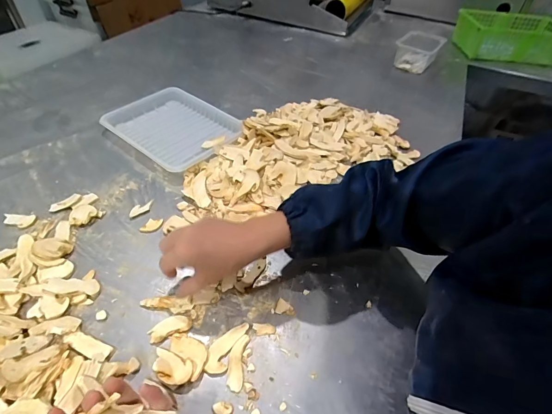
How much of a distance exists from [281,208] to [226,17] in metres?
1.226

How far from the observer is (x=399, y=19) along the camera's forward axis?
134.7 centimetres

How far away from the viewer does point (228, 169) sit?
55.9 cm

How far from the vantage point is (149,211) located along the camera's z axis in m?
0.522

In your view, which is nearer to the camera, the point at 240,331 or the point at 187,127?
the point at 240,331

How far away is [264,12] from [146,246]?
113.7 centimetres

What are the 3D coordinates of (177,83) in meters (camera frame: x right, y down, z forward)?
(-0.267, -0.336, 0.864)

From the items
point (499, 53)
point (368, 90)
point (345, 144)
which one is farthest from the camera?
point (499, 53)

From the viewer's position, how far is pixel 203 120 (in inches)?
28.41

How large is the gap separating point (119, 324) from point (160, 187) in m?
0.254

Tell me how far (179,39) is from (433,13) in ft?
3.509

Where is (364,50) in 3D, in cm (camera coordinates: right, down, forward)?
(31.4, -55.5, 112.6)

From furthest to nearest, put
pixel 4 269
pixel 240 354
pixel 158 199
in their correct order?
pixel 158 199
pixel 4 269
pixel 240 354

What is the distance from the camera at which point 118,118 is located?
0.691m

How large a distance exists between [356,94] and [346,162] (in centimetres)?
36.7

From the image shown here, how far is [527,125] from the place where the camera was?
1538mm

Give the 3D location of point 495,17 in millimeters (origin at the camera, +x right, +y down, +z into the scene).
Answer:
(752, -648, 1086)

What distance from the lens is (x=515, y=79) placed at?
1080 millimetres

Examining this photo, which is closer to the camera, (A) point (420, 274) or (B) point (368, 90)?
(A) point (420, 274)

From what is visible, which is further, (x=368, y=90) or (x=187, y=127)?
(x=368, y=90)

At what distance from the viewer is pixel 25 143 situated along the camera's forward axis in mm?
639

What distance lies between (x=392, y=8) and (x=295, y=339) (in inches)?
59.84

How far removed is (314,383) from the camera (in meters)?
0.358
